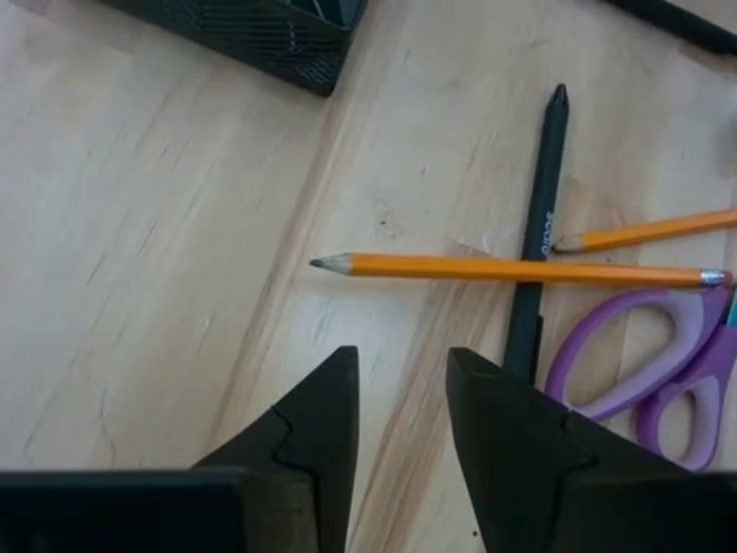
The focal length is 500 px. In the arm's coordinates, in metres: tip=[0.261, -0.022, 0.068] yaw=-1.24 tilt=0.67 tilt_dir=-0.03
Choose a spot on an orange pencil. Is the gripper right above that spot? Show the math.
Orange pencil: pixel (347, 263)
Spot straight below the gripper: (339, 388)
Offset right in the image ≈ -0.003 m
Offset up in the image ≈ 0.037 m
Image right, in the arm's axes = (cos(yaw), sin(yaw)) = (cos(-1.24), sin(-1.24)) = (0.325, -0.946)
Image up, in the arm's axes = (-sin(yaw), cos(yaw)) = (0.946, 0.325)
Move = offset right × image right + offset up × image up = -0.003 × (0.325, -0.946) + 0.037 × (0.946, 0.325) = (0.034, 0.015) m
Goal = tip + move = (0.261, -0.022) + (0.034, 0.015) = (0.295, -0.007) m
Length of the move = √(0.034² + 0.015²) = 0.037 m
Lined up (within 0.02 m)? 0.037 ≥ 0.02, so no
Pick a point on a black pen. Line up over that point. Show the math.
Black pen: pixel (521, 354)
Spot straight below the gripper: (339, 388)
Offset right in the image ≈ 0.067 m
Offset up in the image ≈ 0.013 m
Image right, in the arm's axes = (cos(yaw), sin(yaw)) = (cos(-1.24), sin(-1.24)) = (0.325, -0.946)
Image up, in the arm's axes = (-sin(yaw), cos(yaw)) = (0.946, 0.325)
Move = offset right × image right + offset up × image up = 0.067 × (0.325, -0.946) + 0.013 × (0.946, 0.325) = (0.034, -0.059) m
Goal = tip + move = (0.261, -0.022) + (0.034, -0.059) = (0.295, -0.081) m
Length of the move = √(0.034² + (-0.059)²) = 0.068 m
Lined up already (within 0.02 m)? 0.068 ≥ 0.02, so no
